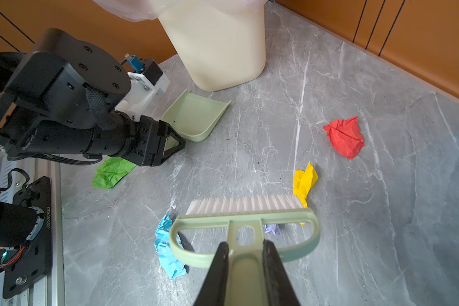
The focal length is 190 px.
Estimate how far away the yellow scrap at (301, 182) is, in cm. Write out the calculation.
Real size ≈ 3.2 cm
Edges: (293, 179), (313, 186)
Size in pixels = √((313 - 293)² + (186 - 179)²) = 21 px
Depth = focal length × real size / size in pixels = 190 × 3.2 / 21 = 29.0 cm
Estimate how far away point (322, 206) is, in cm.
28.4
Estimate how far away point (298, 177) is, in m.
0.308
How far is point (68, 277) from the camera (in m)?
0.300
